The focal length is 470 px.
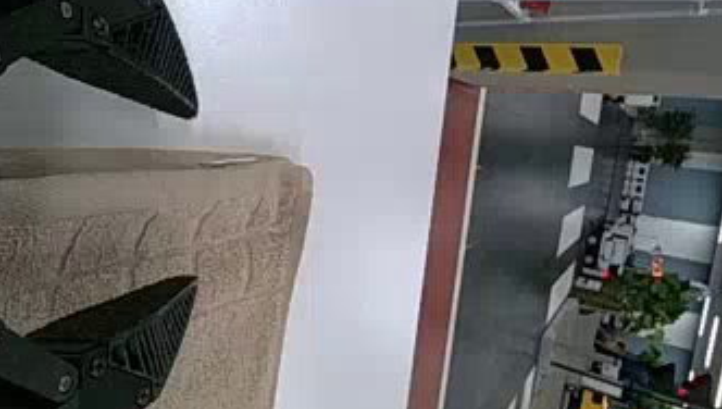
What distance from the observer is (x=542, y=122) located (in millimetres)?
4366

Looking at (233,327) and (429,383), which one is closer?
(233,327)

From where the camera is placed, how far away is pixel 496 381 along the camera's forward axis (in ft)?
14.950

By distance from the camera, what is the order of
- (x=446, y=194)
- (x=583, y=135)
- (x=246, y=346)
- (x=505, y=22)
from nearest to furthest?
(x=246, y=346) → (x=505, y=22) → (x=446, y=194) → (x=583, y=135)

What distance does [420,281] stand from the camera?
434mm

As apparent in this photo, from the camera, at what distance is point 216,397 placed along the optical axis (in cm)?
24.2

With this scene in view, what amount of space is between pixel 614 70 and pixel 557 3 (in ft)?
1.048

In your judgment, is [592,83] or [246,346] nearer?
[246,346]

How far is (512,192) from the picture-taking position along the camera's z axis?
12.901 feet

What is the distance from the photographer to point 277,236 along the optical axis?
25.0 centimetres

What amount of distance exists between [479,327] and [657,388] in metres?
3.373

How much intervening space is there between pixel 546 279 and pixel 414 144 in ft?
19.728

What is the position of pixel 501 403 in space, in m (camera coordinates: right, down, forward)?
(1.432, 2.030, 4.796)

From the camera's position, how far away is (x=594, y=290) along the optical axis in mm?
7999

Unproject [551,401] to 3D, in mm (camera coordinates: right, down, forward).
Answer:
(2999, 3101, 7383)

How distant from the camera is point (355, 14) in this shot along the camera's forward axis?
0.922 feet

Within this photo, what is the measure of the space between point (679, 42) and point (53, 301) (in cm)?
188.7

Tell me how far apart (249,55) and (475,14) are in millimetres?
1845

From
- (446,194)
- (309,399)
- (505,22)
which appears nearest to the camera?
(309,399)

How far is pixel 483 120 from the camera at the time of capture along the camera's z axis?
3.048 meters

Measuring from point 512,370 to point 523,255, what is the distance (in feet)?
4.393

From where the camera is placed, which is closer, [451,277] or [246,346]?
[246,346]

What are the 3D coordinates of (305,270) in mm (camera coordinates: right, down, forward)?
(-34, 40, 289)
